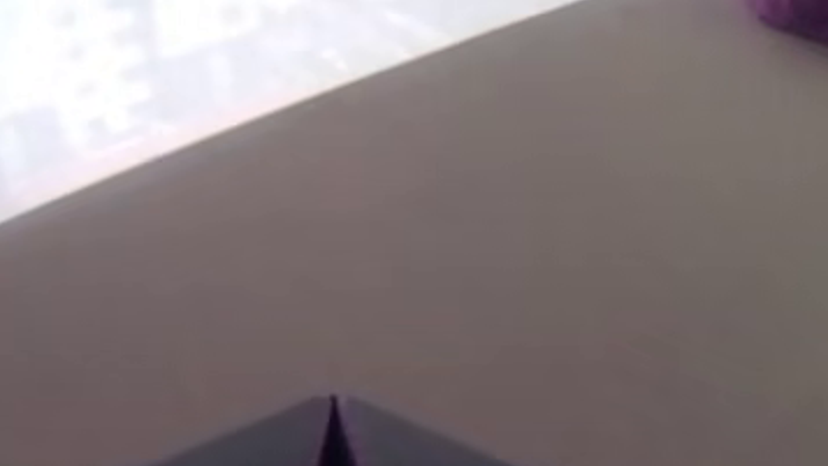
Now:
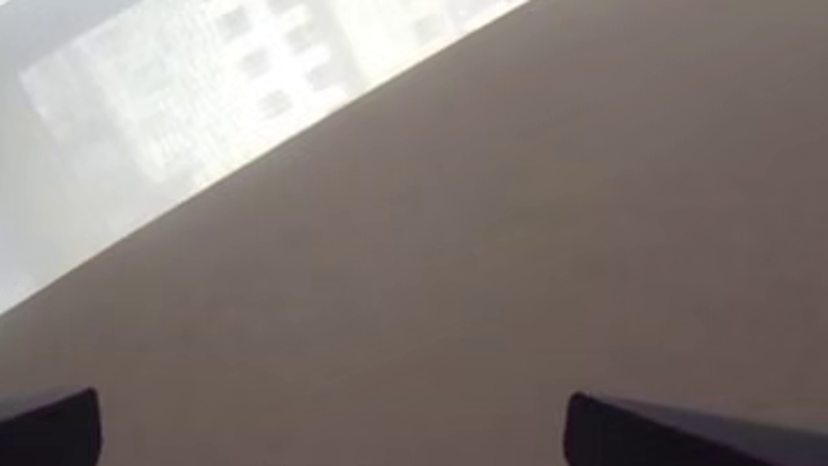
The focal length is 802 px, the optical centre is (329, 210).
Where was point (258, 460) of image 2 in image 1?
out of view
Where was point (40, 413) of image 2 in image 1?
on the gripper
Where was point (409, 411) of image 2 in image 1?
out of view
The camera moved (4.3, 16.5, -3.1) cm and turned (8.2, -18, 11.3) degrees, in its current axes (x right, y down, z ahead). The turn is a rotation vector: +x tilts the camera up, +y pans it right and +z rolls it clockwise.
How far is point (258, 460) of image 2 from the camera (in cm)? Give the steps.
Match in image 1: out of view, so can't triangulate
Depth ≈ 25.7 cm
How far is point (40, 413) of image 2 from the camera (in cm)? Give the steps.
Match in image 1: it moves with the camera, so can't triangulate
Depth ≈ 8.9 cm
